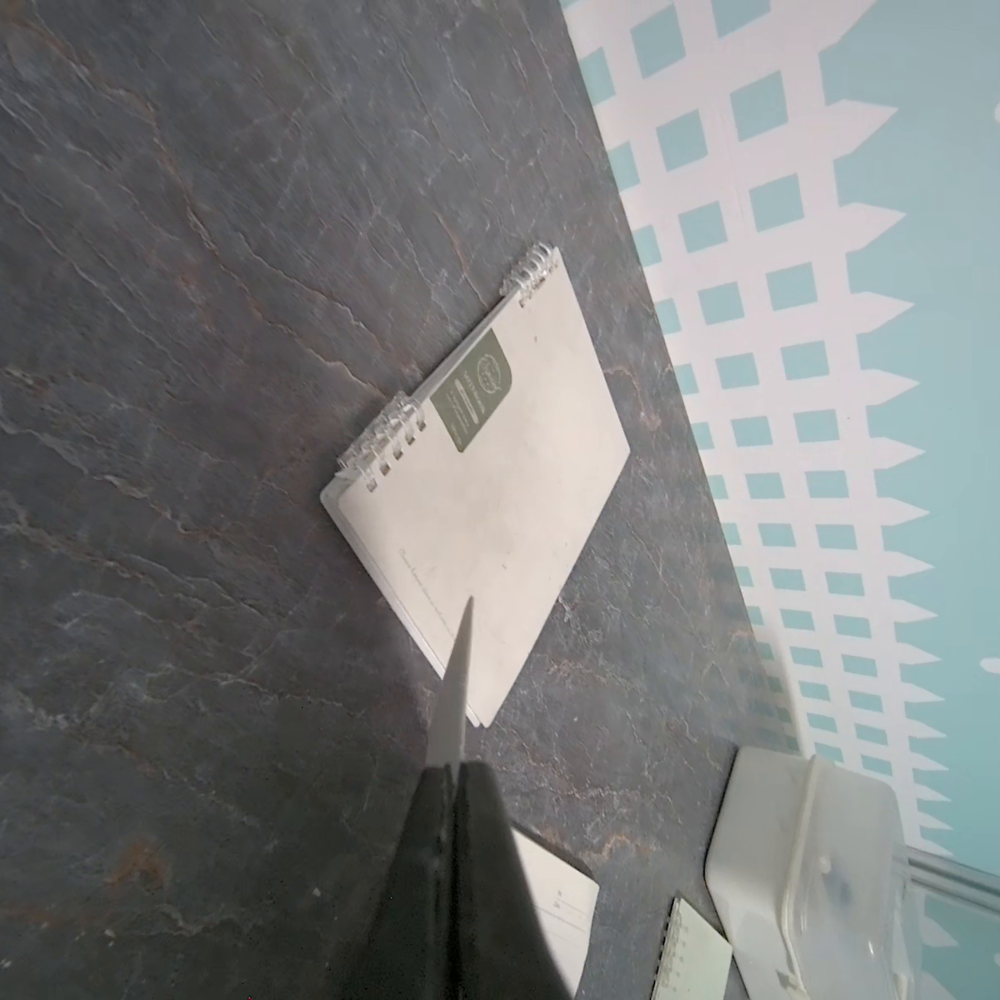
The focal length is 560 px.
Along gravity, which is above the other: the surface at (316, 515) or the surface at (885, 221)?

The surface at (885, 221).

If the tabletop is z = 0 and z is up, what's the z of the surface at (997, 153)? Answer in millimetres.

~189 millimetres.

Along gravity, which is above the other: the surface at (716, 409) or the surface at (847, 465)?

The surface at (847, 465).

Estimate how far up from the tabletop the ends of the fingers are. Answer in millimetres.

~108 millimetres.

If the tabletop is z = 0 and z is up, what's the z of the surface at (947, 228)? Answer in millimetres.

~168 millimetres.

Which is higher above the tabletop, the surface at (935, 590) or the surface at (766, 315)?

The surface at (935, 590).

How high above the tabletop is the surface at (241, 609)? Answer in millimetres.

~0 millimetres.

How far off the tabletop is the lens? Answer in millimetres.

~173 millimetres.

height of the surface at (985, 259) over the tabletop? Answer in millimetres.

~185 millimetres.

